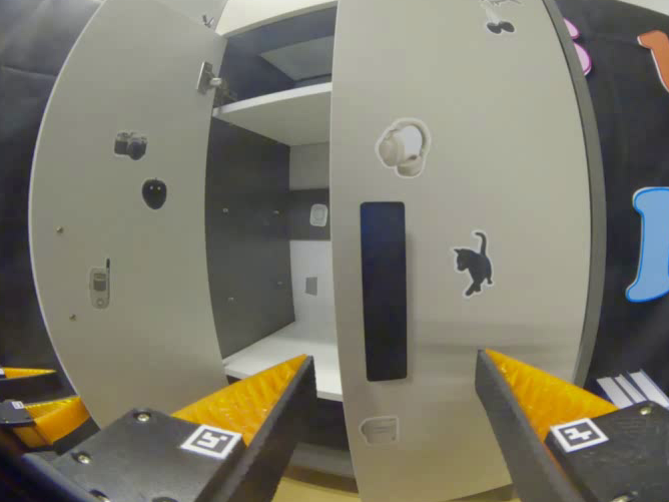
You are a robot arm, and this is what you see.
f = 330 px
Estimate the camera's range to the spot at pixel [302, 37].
Depth: 40.1 cm.
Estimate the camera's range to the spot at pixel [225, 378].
Depth: 43.8 cm.
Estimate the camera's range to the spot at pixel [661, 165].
Depth: 41.7 cm.
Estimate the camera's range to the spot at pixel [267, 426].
Depth: 9.3 cm.
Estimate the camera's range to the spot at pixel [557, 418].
Depth: 7.5 cm.
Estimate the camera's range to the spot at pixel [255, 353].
Depth: 50.6 cm.
